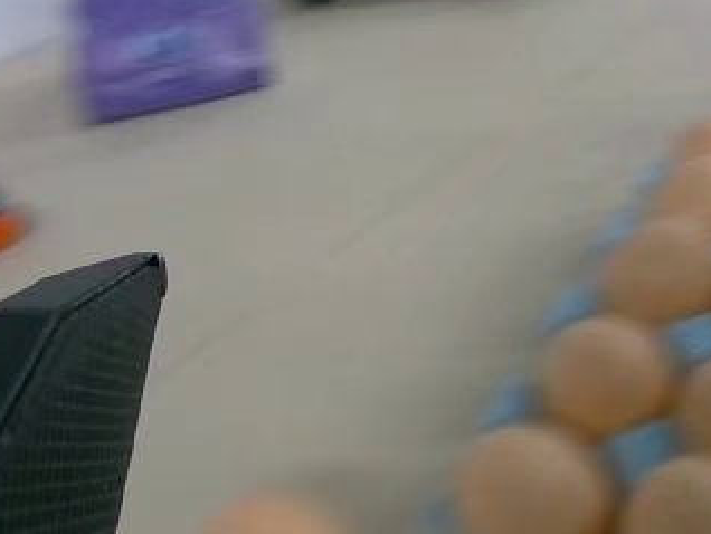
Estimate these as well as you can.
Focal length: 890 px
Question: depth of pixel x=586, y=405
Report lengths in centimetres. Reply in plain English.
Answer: It's roughly 24.6 centimeters from the lens.

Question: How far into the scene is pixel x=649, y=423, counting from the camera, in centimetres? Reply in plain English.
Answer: The camera is 24.7 centimeters from pixel x=649, y=423.

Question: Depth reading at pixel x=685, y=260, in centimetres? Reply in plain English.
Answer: About 28.3 centimeters from the camera.

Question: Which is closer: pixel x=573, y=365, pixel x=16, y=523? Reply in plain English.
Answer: Pixel x=16, y=523 is the nearer one.

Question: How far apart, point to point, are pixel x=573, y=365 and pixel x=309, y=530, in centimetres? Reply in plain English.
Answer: It comes to 8.6 centimeters.

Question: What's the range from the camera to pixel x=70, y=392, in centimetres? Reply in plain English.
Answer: Somewhere near 7.5 centimeters.

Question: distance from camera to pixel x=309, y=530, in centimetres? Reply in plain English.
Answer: That's 24.0 centimeters.

